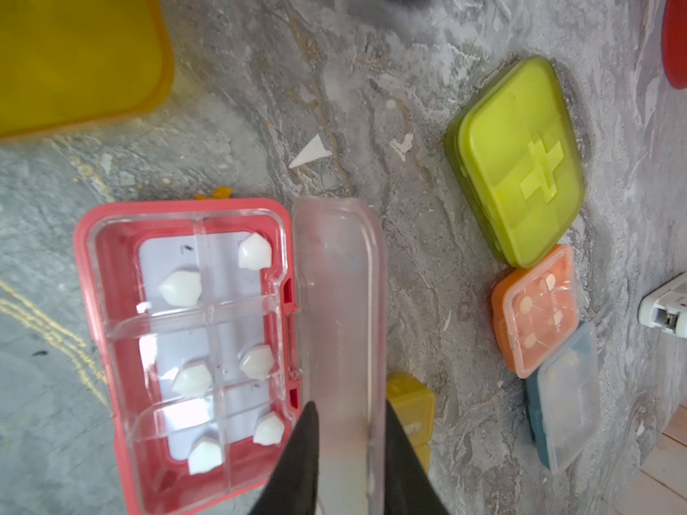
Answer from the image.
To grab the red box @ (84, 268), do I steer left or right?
It's left for the red box @ (84, 268).

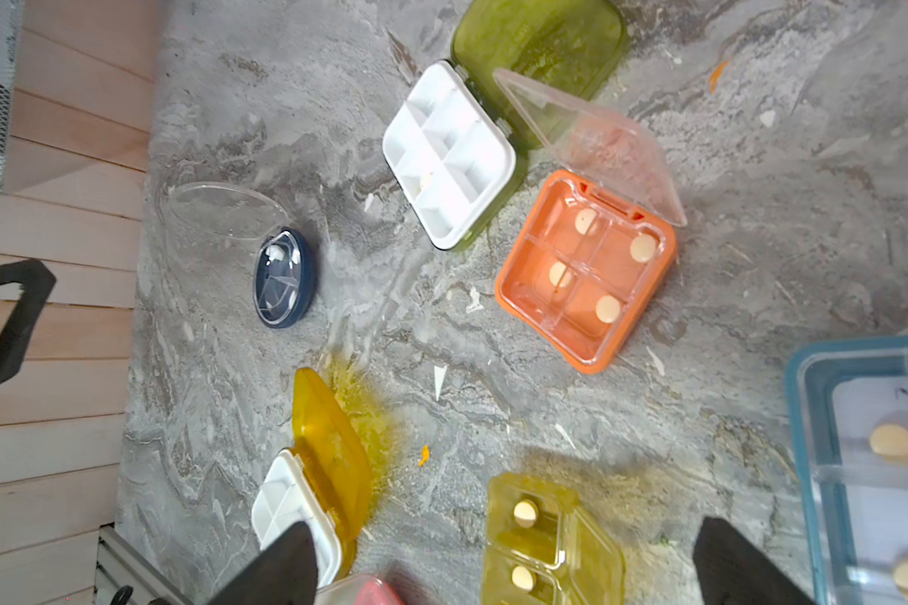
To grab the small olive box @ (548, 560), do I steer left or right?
It's right for the small olive box @ (548, 560).

